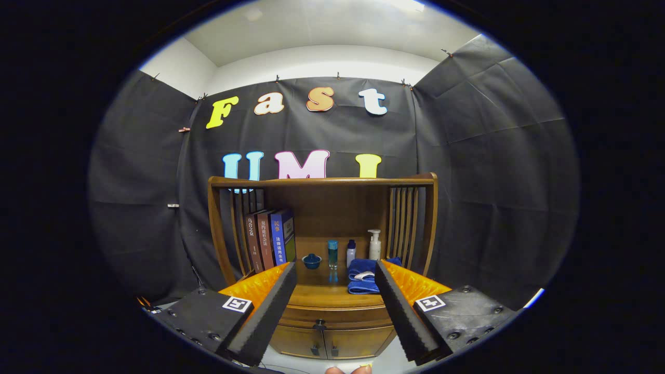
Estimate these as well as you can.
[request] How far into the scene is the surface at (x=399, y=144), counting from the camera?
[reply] Somewhere near 102.6 centimeters.
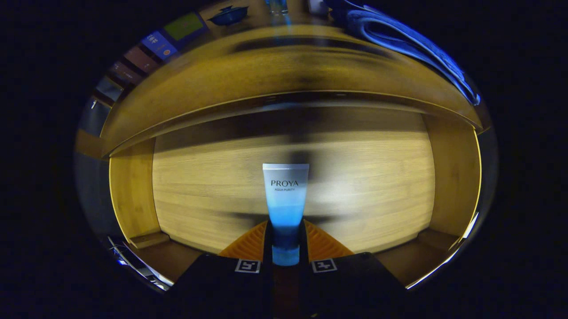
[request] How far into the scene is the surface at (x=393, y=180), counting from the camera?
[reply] Somewhere near 13.1 centimeters.
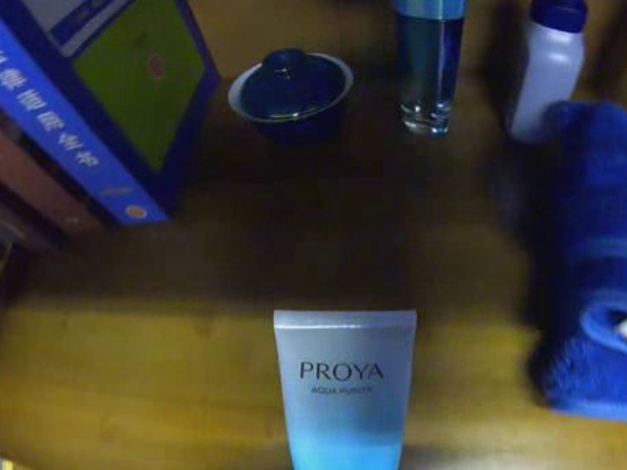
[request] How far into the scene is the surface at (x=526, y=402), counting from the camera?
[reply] Somewhere near 18.4 centimeters.
